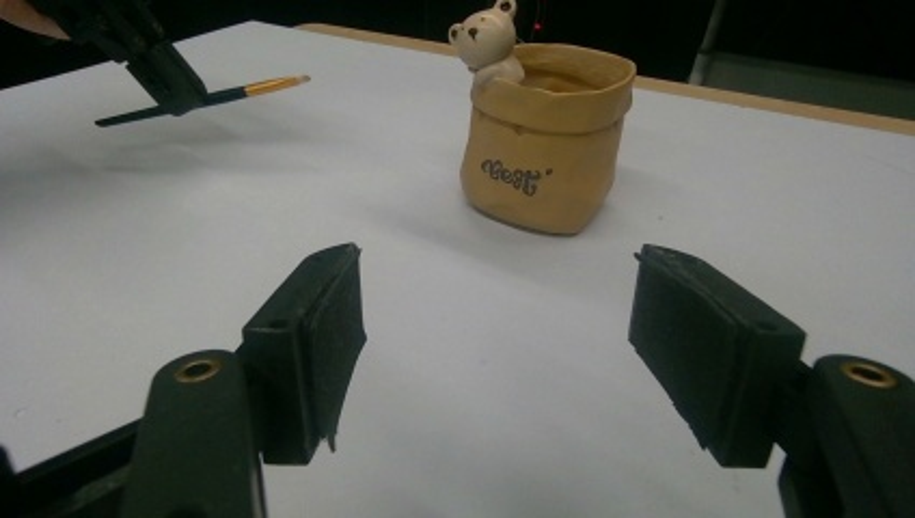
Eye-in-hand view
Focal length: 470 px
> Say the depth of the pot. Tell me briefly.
21.8 cm, roughly.
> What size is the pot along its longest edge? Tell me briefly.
My estimate is 10.0 cm.
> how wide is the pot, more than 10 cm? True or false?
false
